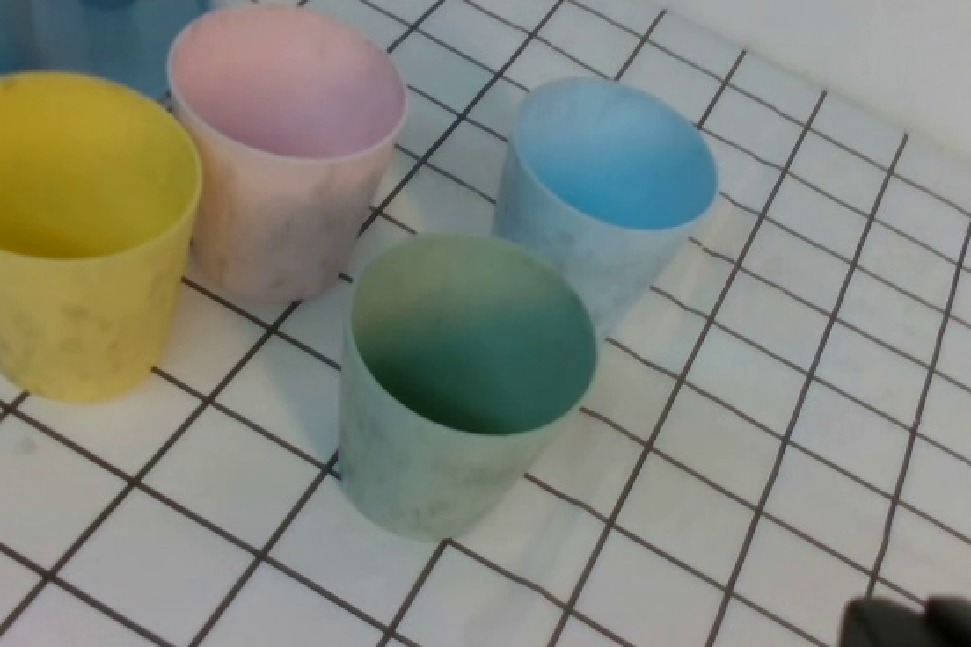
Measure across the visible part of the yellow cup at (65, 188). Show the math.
True span ≈ 10.2 cm
Edge pixels: (65, 74), (65, 398)
Apparent span = 398 - 74 = 324 px
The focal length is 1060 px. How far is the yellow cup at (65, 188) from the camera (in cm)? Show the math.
Distance from the camera = focal length × true span / apparent span = 1060 × 10.2 / 324 = 33.4 cm
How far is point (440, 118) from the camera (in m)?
0.489
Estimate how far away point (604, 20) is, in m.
0.563
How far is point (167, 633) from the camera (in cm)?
32.3
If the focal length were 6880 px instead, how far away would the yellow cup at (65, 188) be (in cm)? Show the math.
Distance from the camera = focal length × true span / apparent span = 6880 × 10.2 / 324 = 216.6 cm
